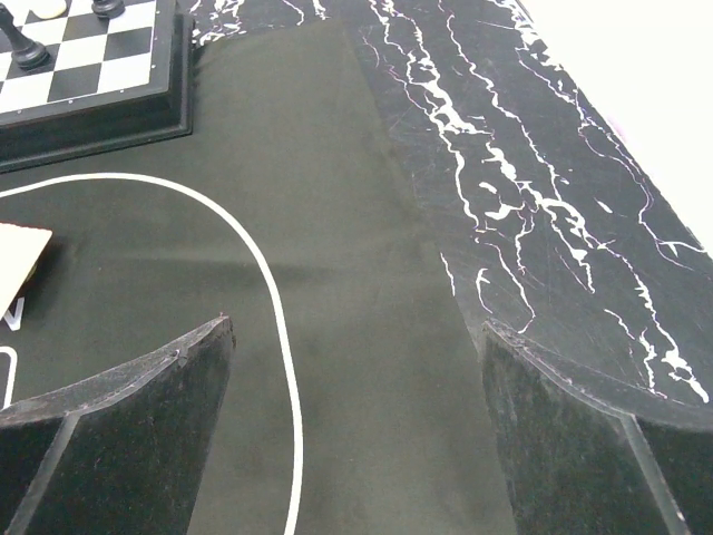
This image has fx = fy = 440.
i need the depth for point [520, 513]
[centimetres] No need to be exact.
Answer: 11
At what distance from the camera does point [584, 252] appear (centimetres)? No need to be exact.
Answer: 25
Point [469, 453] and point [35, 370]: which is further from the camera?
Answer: point [35, 370]
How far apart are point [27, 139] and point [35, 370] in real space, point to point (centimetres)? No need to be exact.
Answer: 17
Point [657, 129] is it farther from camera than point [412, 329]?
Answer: Yes.
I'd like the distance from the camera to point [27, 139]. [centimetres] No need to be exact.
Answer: 30
